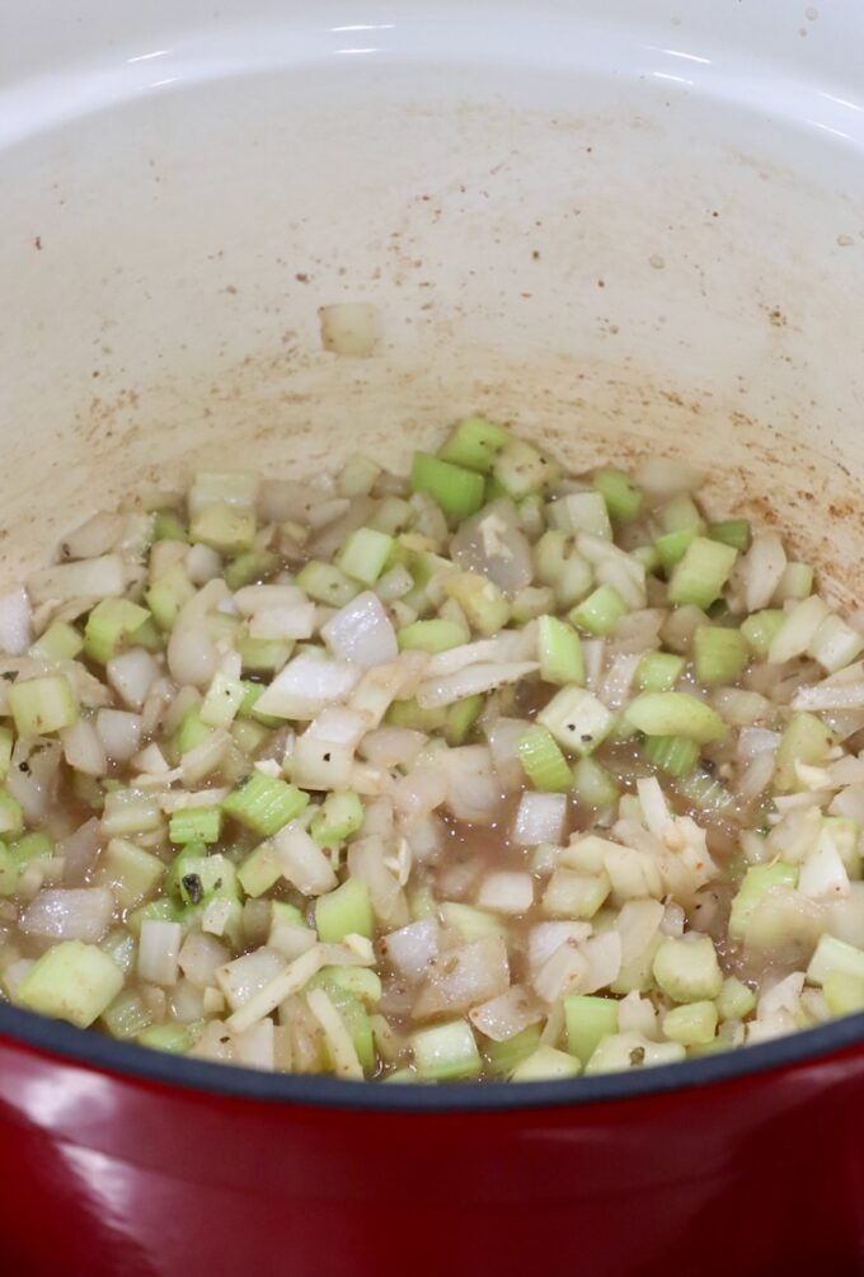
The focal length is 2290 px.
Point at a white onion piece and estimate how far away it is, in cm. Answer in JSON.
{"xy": [472, 682], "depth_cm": 44.0}
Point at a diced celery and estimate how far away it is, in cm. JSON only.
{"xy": [71, 984], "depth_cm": 39.6}
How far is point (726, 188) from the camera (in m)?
0.420
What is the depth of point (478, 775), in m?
0.435
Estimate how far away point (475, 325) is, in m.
0.454
